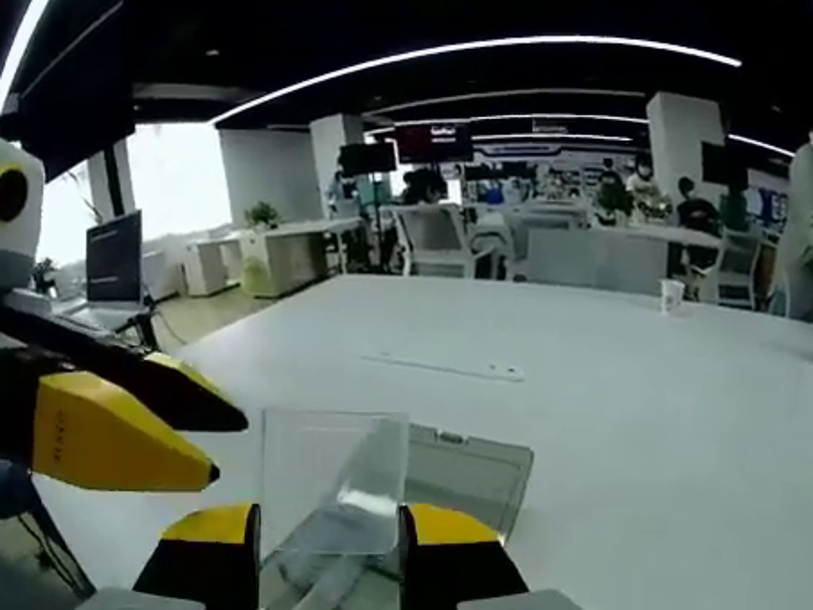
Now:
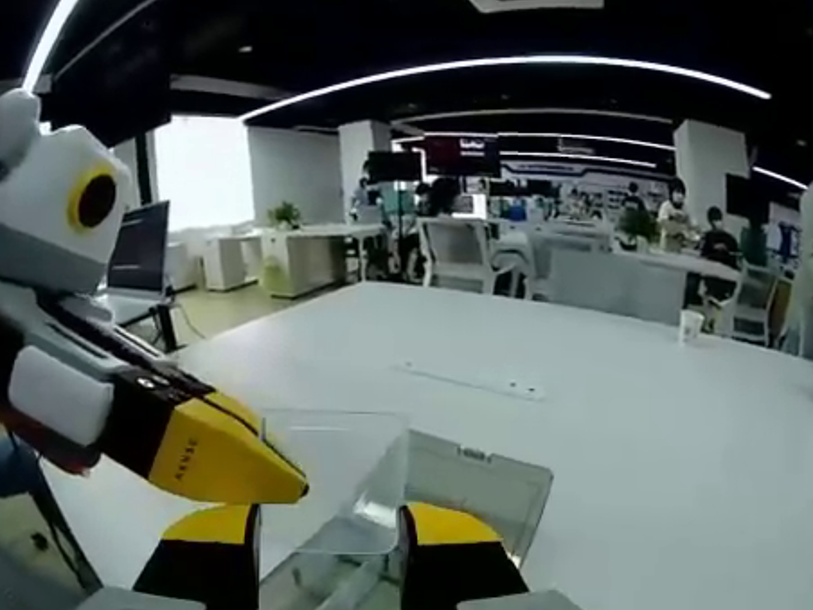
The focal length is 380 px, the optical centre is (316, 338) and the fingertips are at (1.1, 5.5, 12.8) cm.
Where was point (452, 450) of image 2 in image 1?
[429, 436]
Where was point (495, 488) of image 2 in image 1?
[474, 471]
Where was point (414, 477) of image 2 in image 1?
[392, 464]
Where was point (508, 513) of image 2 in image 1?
[488, 494]
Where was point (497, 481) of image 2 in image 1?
[475, 463]
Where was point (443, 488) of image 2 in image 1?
[421, 474]
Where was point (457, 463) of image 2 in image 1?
[435, 448]
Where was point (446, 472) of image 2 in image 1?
[424, 458]
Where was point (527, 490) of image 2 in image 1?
[508, 470]
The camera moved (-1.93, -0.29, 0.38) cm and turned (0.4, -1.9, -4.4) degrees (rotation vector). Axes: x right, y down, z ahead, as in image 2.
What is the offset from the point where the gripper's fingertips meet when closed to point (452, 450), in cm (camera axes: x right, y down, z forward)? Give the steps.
Match in image 1: (429, 436)
Lens distortion: too large to triangulate
Estimated depth ≈ 34.1 cm
Right of the camera ≈ 13.2 cm
Down from the camera ≈ 10.9 cm
Offset = (right, down, depth) - fingertips = (13.2, 10.9, 34.1) - (1.1, 5.5, 12.8) = (12.1, 5.4, 21.3) cm
Would the fingertips close on that exact spot? no
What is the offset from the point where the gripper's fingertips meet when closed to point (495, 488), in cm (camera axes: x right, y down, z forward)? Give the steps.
Match in image 1: (474, 471)
Lens distortion: too large to triangulate
Estimated depth ≈ 29.7 cm
Right of the camera ≈ 16.2 cm
Down from the camera ≈ 13.6 cm
Offset = (right, down, depth) - fingertips = (16.2, 13.6, 29.7) - (1.1, 5.5, 12.8) = (15.1, 8.1, 16.9) cm
Would the fingertips close on that exact spot? no
